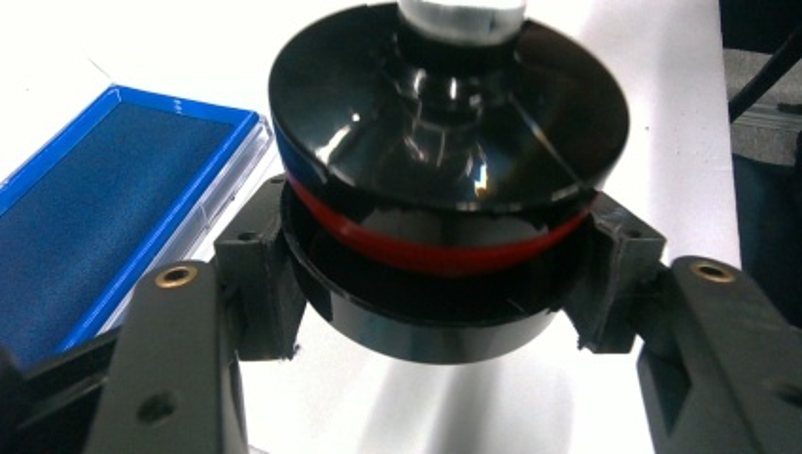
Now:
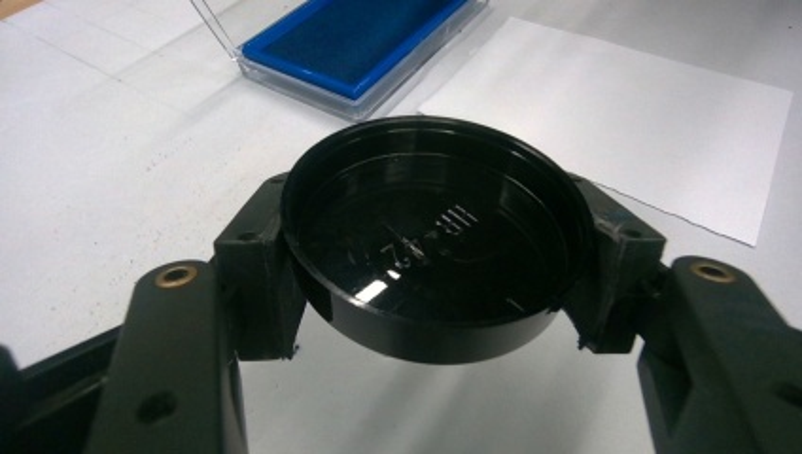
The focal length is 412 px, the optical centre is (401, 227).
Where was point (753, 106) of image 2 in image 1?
hidden
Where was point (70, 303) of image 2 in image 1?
out of view
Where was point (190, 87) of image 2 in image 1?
out of view
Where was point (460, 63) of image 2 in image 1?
hidden
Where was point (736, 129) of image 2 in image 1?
hidden
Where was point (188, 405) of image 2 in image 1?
on the gripper
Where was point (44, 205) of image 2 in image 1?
out of view
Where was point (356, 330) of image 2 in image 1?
on the gripper
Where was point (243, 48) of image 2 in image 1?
out of view
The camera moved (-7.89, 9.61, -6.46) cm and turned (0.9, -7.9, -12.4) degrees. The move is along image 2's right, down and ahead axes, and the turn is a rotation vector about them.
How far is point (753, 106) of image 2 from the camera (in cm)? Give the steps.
Match in image 1: hidden, so can't triangulate
Depth ≈ 19.3 cm
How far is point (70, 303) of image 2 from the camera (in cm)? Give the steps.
Match in image 1: out of view, so can't triangulate
Depth ≈ 15.6 cm
